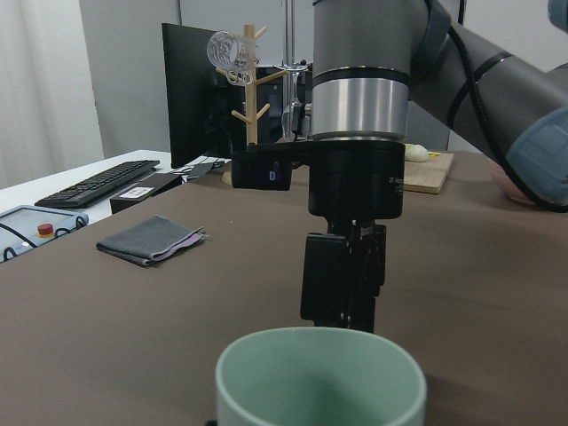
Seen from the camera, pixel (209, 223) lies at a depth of 0.74 meters.
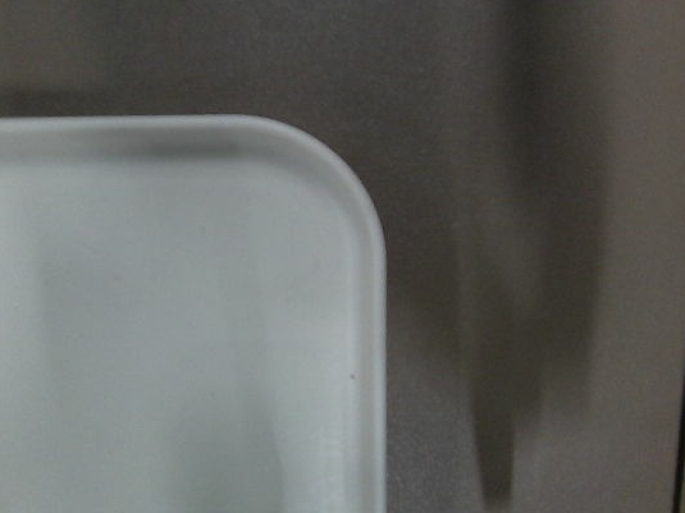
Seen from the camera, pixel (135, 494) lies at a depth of 0.16 meters.
